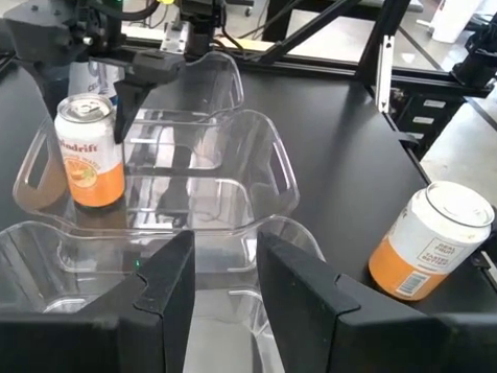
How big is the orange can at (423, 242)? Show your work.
Physical span ≈ 12.9 cm
Edges: (380, 286), (474, 191)
Span in pixels = sqrt((474 - 380)^2 + (286 - 191)^2) = 134 px
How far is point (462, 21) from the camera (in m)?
3.27
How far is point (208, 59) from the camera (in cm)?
54.0
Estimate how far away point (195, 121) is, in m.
0.56
